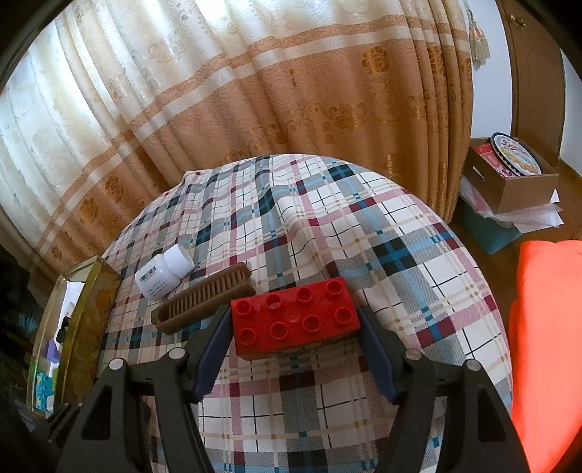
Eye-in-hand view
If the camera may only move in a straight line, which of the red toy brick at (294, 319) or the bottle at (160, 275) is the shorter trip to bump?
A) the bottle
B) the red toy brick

B

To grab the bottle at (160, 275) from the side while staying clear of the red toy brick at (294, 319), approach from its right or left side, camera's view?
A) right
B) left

B

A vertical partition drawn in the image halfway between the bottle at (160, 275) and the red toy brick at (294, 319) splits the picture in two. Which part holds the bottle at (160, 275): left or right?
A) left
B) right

A

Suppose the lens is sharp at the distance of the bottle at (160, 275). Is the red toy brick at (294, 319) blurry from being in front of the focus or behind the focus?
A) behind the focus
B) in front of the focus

B

